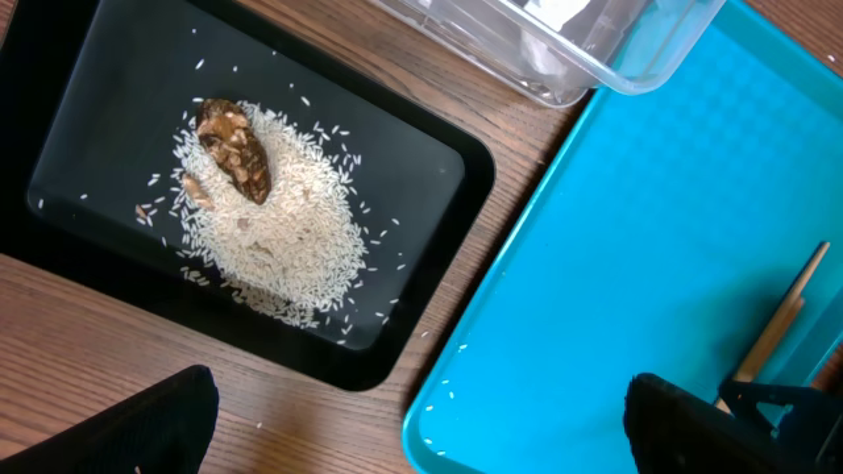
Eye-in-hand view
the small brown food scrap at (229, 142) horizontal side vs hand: left
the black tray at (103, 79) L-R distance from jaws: left by 0.195 meters
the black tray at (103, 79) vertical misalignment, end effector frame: up by 0.045 meters
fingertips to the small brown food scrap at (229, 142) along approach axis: 0.183 meters
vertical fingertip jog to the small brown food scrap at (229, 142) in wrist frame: up by 0.011 meters
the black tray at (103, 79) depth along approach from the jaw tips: 0.204 meters
